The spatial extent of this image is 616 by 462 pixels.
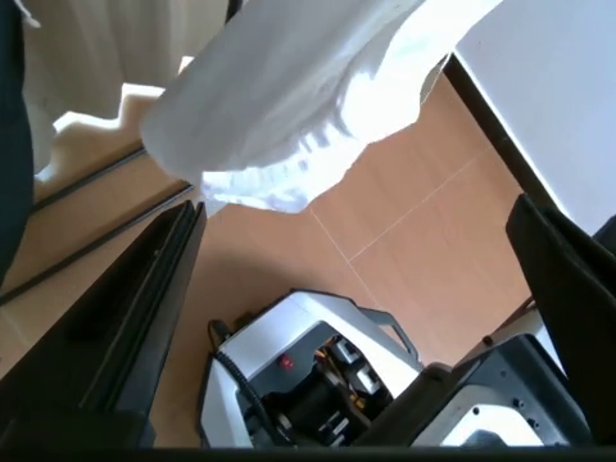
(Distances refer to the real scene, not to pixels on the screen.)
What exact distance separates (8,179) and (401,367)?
0.922 m

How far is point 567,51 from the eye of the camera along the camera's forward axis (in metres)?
1.330

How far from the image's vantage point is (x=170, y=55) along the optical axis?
1158 mm

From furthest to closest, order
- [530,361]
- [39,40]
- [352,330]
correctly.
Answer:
[352,330] > [39,40] > [530,361]

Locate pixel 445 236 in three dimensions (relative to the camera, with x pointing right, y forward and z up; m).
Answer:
(0.513, 1.561, -0.021)

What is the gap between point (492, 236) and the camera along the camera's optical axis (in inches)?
64.13

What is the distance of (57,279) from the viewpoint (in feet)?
3.730

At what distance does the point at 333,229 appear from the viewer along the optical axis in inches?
56.07

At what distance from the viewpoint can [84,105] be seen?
3.782ft

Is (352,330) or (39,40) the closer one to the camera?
(39,40)

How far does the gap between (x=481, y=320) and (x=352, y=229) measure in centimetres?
59.8

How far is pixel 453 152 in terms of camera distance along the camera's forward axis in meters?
1.669

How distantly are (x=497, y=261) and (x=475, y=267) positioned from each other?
0.366 feet

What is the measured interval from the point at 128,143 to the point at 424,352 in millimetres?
1159

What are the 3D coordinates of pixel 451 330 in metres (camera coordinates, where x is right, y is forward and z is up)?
(0.505, 1.476, -0.352)

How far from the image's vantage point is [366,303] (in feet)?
4.589

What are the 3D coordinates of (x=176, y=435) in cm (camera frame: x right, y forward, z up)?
(-35.0, 112.6, -54.4)

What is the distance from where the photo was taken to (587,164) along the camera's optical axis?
144.7 centimetres

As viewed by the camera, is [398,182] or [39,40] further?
[398,182]

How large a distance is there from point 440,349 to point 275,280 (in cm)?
63.1

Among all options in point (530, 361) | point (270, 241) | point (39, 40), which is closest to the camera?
point (530, 361)

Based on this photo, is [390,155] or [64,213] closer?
[64,213]

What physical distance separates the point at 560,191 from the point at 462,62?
0.643 metres
